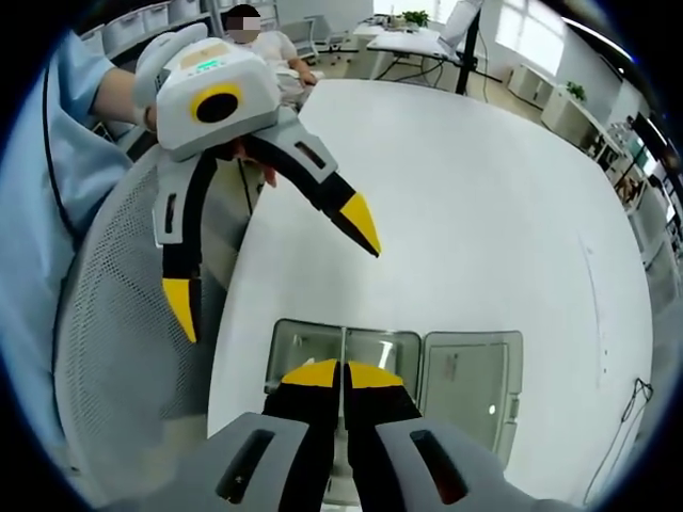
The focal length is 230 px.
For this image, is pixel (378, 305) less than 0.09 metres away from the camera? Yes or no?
no
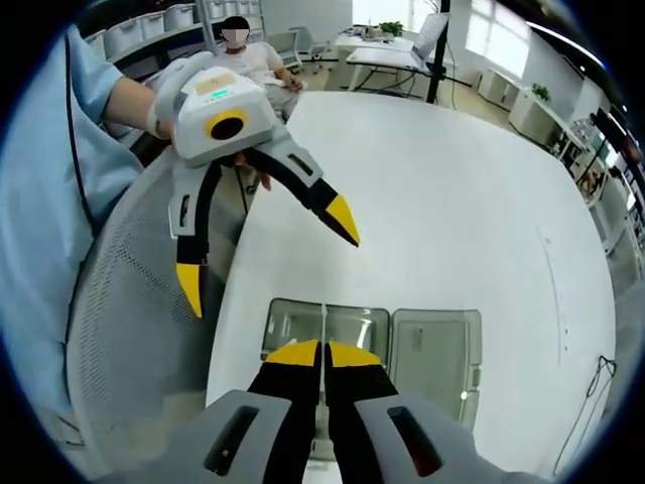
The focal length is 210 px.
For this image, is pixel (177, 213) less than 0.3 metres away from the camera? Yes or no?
yes
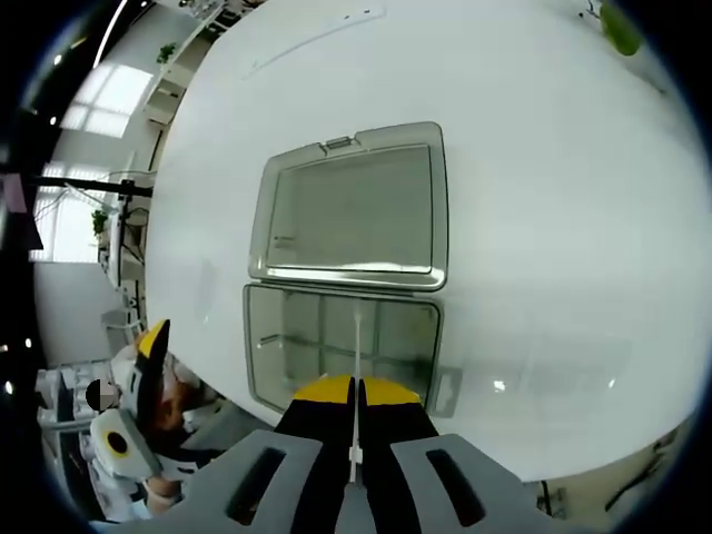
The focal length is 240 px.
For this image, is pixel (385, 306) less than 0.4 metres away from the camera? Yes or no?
yes
